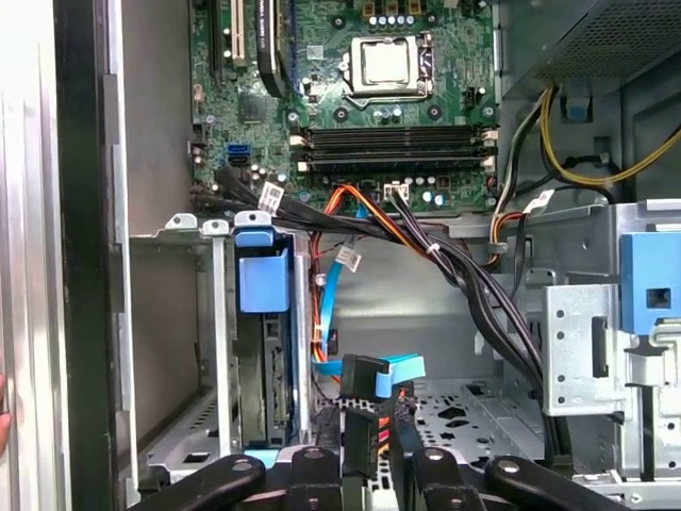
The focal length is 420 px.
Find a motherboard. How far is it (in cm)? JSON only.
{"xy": [320, 95], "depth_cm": 33.9}
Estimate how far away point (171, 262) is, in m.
0.301
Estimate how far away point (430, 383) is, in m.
0.357
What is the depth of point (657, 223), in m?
0.190
